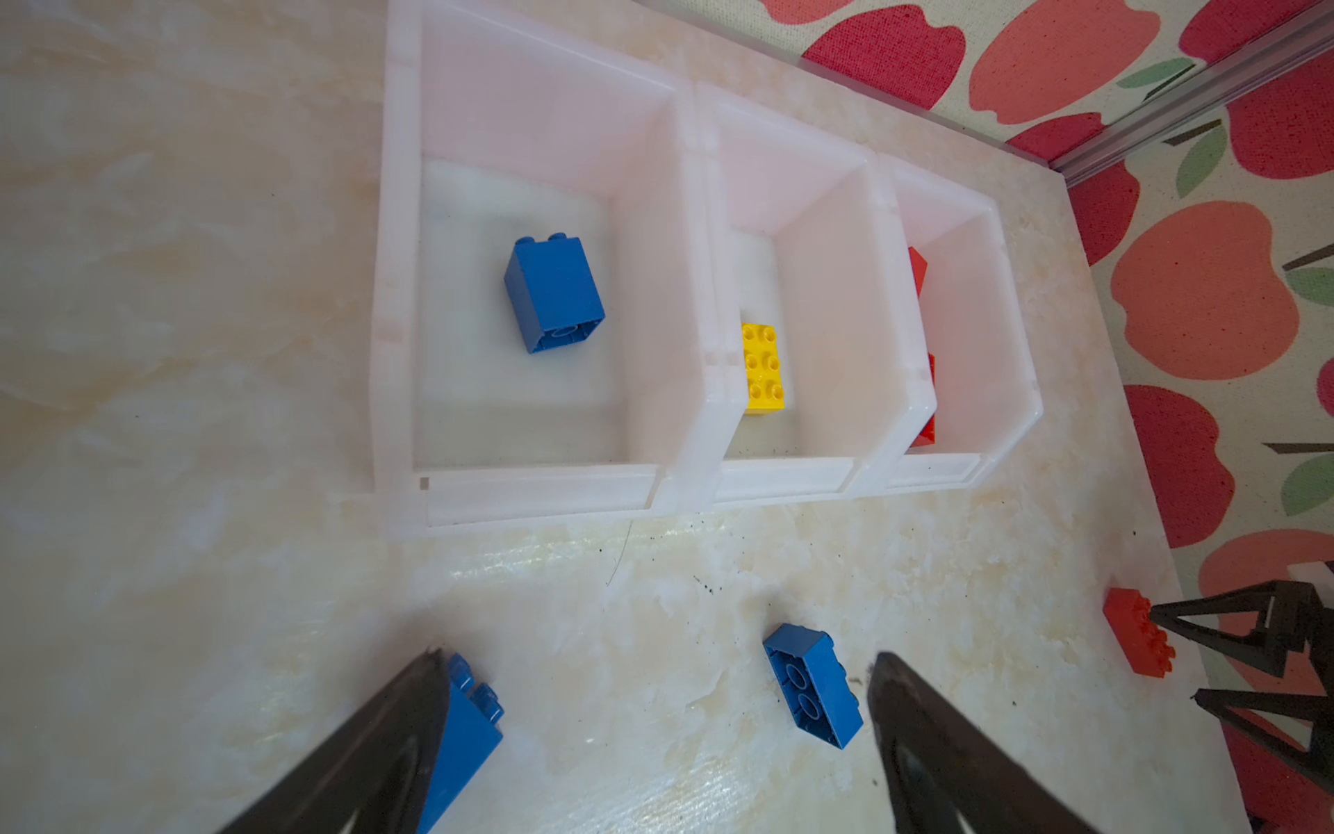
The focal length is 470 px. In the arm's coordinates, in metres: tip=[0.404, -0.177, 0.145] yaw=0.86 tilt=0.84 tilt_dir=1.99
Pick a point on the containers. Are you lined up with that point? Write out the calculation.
Containers: at (540, 497)
Where the gripper would land, going straight down: (526, 607)
Offset right in the image ~ -0.005 m, ignoring height (the point only appears right of the landing spot because of the viewpoint)
Offset up in the image ~ 0.042 m
Image right, in the arm's axes = (cos(yaw), sin(yaw)) = (cos(0.86), sin(0.86)) = (0.652, 0.758)
Image up, in the arm's axes = (-sin(yaw), cos(yaw)) = (-0.758, 0.652)
Move = offset right * image right + offset up * image up = -0.005 * (0.652, 0.758) + 0.042 * (-0.758, 0.652) = (-0.035, 0.024) m
New position = tip + move = (0.404, -0.177) + (-0.035, 0.024) = (0.369, -0.153) m
Length of the move = sqrt((-0.035)**2 + 0.024**2) = 0.042 m
Lined up (within 0.02 m)? 0.042 >= 0.02, so no
